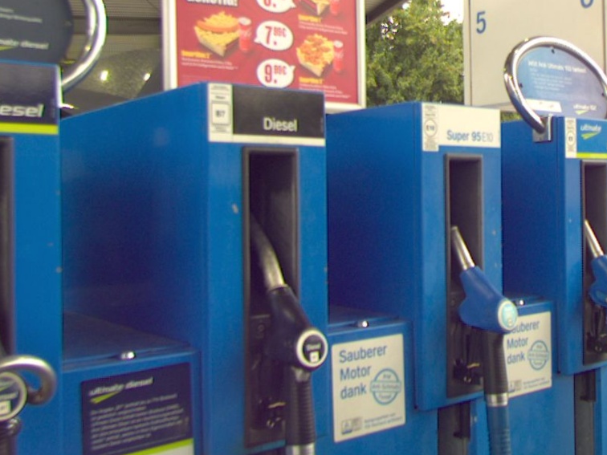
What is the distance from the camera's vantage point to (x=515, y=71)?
1601mm

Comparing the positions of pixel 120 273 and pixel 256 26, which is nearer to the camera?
pixel 256 26

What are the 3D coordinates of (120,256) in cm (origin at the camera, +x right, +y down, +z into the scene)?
(-53, 8, 247)

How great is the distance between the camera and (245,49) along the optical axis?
1.51m

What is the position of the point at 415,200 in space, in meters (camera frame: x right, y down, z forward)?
(0.30, -0.07, 2.10)

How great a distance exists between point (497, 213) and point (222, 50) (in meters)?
0.84

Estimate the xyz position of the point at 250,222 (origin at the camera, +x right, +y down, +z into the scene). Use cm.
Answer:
(-12, -1, 191)

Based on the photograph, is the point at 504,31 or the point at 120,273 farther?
the point at 120,273

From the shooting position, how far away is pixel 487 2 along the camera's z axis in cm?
214

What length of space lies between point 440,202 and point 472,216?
128mm

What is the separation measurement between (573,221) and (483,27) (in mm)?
569

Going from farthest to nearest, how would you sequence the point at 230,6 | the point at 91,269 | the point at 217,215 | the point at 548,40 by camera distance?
1. the point at 91,269
2. the point at 548,40
3. the point at 217,215
4. the point at 230,6

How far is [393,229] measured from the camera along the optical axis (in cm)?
204

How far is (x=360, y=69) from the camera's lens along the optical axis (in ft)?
5.19

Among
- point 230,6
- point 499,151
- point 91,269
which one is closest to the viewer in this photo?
point 230,6

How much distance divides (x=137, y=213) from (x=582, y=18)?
1250 millimetres

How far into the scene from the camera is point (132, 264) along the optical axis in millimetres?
2517

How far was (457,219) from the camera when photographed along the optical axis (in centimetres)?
201

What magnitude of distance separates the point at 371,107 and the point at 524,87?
1.21ft

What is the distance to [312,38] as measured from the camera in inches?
60.8

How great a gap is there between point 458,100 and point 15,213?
82 cm

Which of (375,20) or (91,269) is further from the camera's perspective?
(91,269)

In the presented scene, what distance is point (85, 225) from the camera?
7.98 feet
